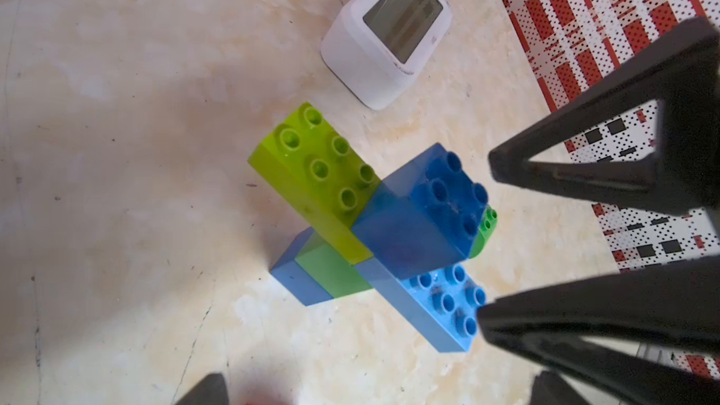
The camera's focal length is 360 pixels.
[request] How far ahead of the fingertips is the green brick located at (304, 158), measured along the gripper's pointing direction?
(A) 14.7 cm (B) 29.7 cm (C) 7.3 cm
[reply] C
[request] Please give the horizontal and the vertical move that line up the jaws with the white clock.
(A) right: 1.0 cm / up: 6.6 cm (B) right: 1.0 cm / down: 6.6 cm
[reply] A
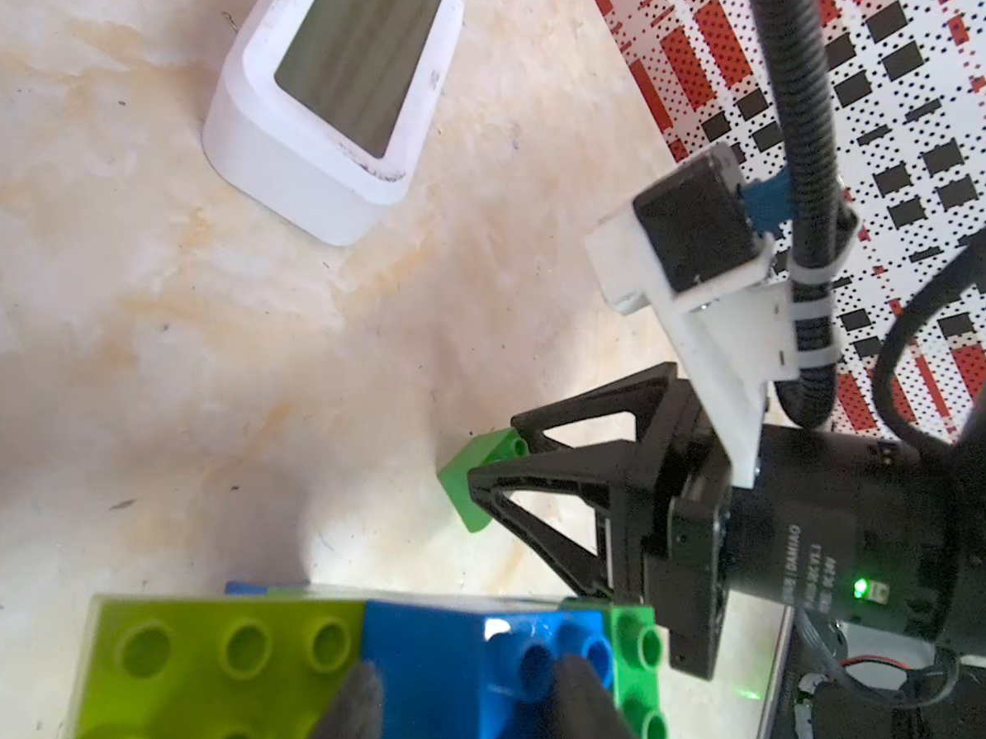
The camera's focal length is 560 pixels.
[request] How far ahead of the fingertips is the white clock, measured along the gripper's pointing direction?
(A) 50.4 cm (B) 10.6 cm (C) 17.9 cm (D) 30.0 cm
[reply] C
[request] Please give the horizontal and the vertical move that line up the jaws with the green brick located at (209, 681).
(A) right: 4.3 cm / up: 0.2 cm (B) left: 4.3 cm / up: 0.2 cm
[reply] B
